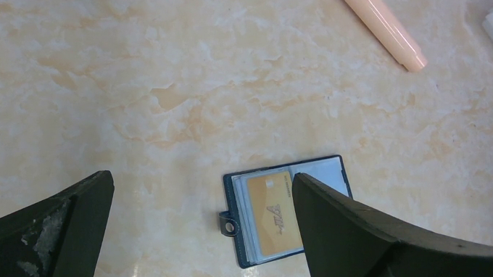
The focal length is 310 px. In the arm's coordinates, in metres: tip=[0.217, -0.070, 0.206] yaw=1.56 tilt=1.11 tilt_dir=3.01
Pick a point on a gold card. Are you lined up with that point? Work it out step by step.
Gold card: at (268, 187)
Where the gripper would land if lowered vertically: (155, 198)
Error right in the image ≈ 0.125 m
Error up in the image ≈ 0.013 m
Image right, in the arm's axes = (cos(yaw), sin(yaw)) = (cos(1.56), sin(1.56)) = (0.011, 1.000)
Image up, in the arm's axes = (-sin(yaw), cos(yaw)) = (-1.000, 0.011)
Move = error right × image right + error up × image up = 0.125 × (0.011, 1.000) + 0.013 × (-1.000, 0.011) = (-0.012, 0.125) m
Target = tip + move = (0.217, -0.070) + (-0.012, 0.125) = (0.205, 0.055) m
Length of the move = √((-0.012)² + 0.125²) = 0.126 m
Lined up (within 0.02 m)? 0.126 ≥ 0.02, so no
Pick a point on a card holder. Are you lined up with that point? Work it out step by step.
Card holder: at (255, 225)
Where the gripper would land if lowered vertically: (155, 198)
Error right in the image ≈ 0.108 m
Error up in the image ≈ -0.029 m
Image right, in the arm's axes = (cos(yaw), sin(yaw)) = (cos(1.56), sin(1.56)) = (0.011, 1.000)
Image up, in the arm's axes = (-sin(yaw), cos(yaw)) = (-1.000, 0.011)
Move = error right × image right + error up × image up = 0.108 × (0.011, 1.000) + (-0.029) × (-1.000, 0.011) = (0.030, 0.108) m
Target = tip + move = (0.217, -0.070) + (0.030, 0.108) = (0.247, 0.038) m
Length of the move = √(0.030² + 0.108²) = 0.112 m
Lined up (within 0.02 m)? 0.112 ≥ 0.02, so no
